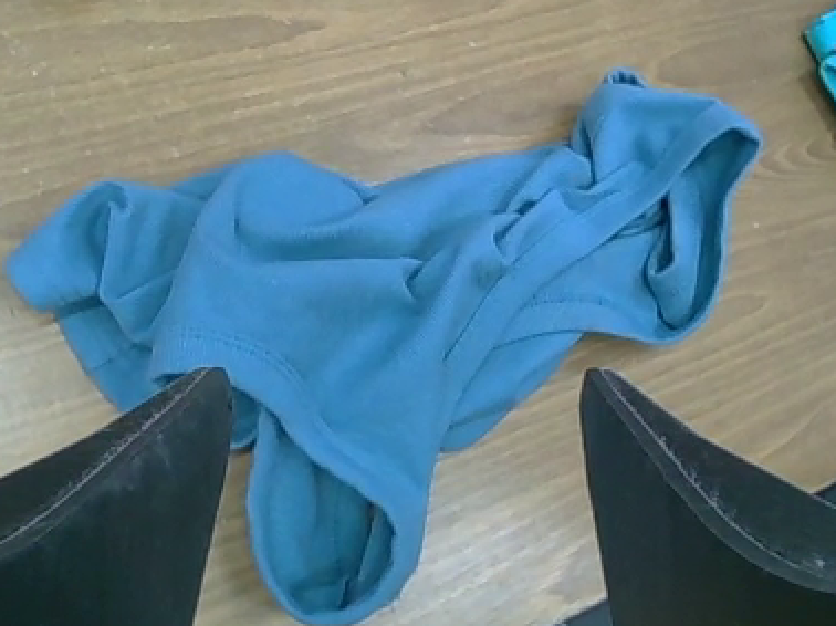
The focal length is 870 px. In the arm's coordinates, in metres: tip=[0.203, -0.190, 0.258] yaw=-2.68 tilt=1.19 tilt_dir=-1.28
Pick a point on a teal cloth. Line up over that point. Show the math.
Teal cloth: at (379, 319)
Spot straight below the gripper: (202, 472)
Error right in the picture ≈ 0.063 m
Error up in the picture ≈ 0.064 m
Picture right, in the arm's axes = (cos(yaw), sin(yaw)) = (cos(-2.68), sin(-2.68)) = (-0.895, -0.445)
Picture up, in the arm's axes = (-sin(yaw), cos(yaw)) = (0.445, -0.895)
Move = error right × picture right + error up × picture up = 0.063 × (-0.895, -0.445) + 0.064 × (0.445, -0.895) = (-0.028, -0.085) m
New position = tip + move = (0.203, -0.190) + (-0.028, -0.085) = (0.175, -0.275) m
Distance to move = √((-0.028)² + (-0.085)²) = 0.089 m
Lined up before the move (within 0.02 m)? 0.089 ≥ 0.02, so no
